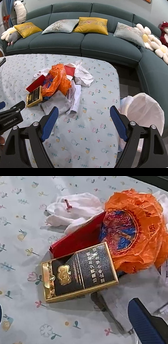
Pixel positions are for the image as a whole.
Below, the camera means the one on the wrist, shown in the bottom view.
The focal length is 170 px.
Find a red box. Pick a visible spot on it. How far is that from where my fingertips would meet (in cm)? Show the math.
Where the fingertips would meet: pixel (63, 296), depth: about 13.1 cm
Red box: pixel (76, 236), depth: about 21.6 cm
Ahead = object depth - fingertip depth = 21.6 - 13.1 = 8.5 cm
Right of the fingertips: about 1.8 cm
Down from the fingertips: about -5.5 cm
Distance = sqrt(ahead^2 + right^2 + down^2) = sqrt(8.5^2 + 1.8^2 + (-5.5)^2) = 10.3 cm
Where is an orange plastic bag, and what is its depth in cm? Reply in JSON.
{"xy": [137, 233], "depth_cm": 21.4}
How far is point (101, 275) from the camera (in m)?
0.193
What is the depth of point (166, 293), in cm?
21.1
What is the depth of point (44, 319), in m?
0.202
